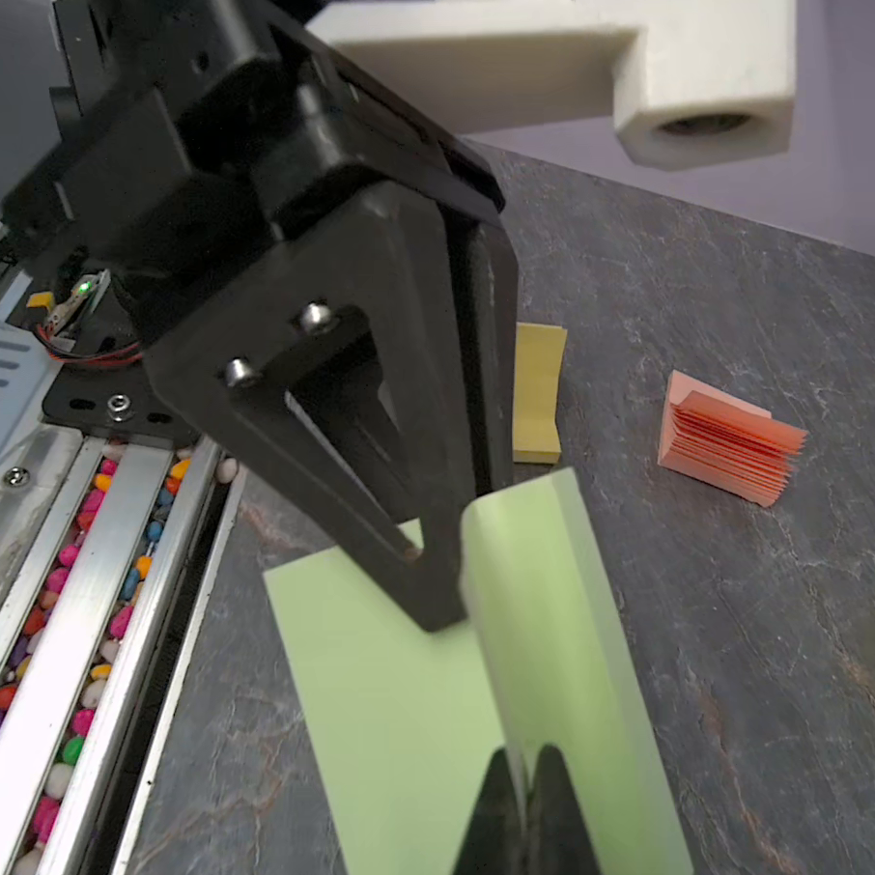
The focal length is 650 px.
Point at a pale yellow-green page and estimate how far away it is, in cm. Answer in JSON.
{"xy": [535, 584], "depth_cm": 10.7}
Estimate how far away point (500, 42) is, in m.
0.107
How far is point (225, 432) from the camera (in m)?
0.121
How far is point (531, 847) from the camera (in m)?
0.074
